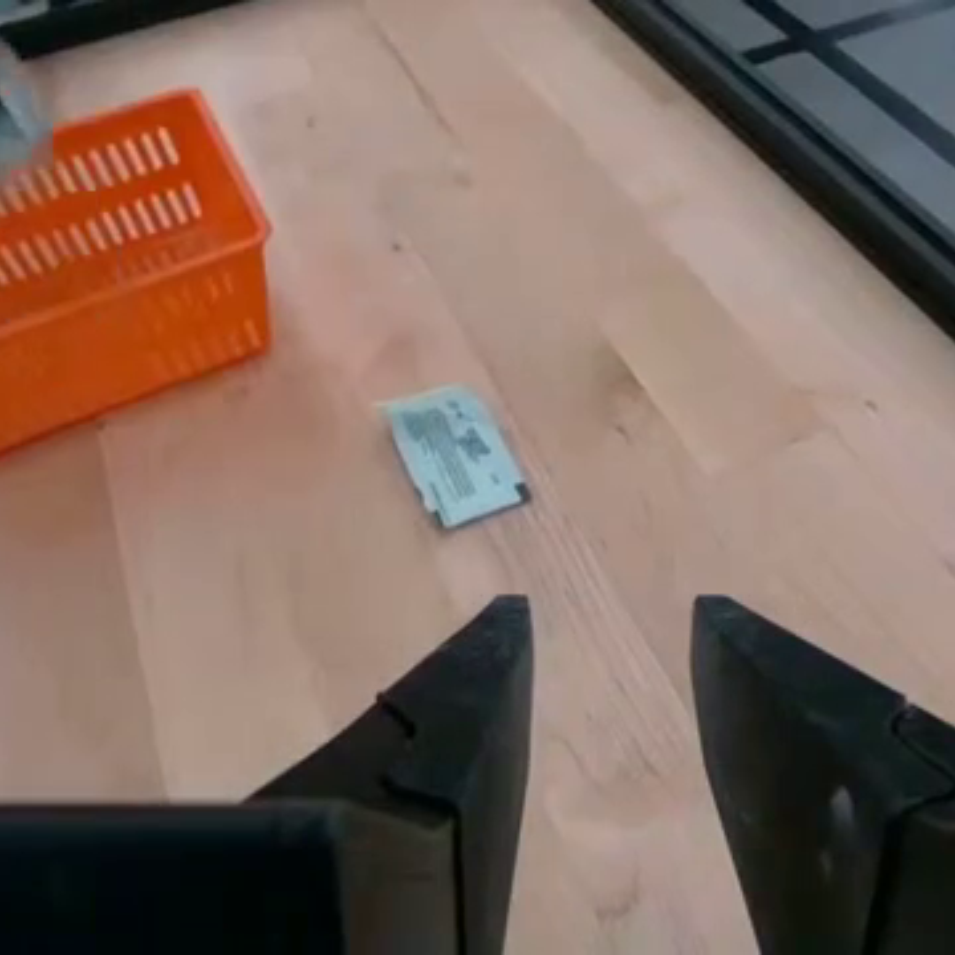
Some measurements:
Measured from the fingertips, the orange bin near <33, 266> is 34.6 cm away.
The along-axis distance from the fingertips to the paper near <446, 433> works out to 19.3 cm.
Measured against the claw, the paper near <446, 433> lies left.
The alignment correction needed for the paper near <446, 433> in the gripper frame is 3.9 cm to the left and 3.5 cm down.
